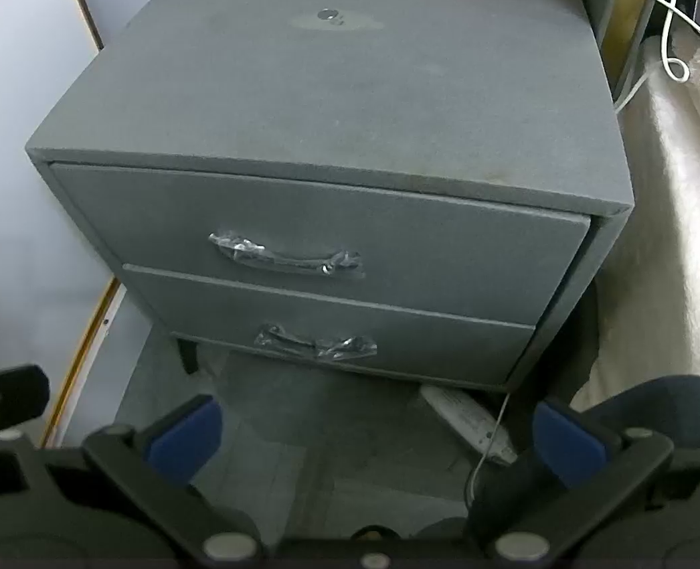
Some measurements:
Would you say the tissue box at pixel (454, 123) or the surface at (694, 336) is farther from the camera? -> no tissue box in view
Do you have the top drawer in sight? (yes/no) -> yes
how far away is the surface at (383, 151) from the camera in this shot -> 31.5 cm
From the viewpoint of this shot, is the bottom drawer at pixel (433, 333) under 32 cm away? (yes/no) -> no
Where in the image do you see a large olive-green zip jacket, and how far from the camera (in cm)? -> not in the image
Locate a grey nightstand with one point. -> (340, 87)
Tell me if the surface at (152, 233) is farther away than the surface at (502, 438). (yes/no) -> no
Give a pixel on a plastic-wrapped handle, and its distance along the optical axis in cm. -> (284, 262), 40.1 cm
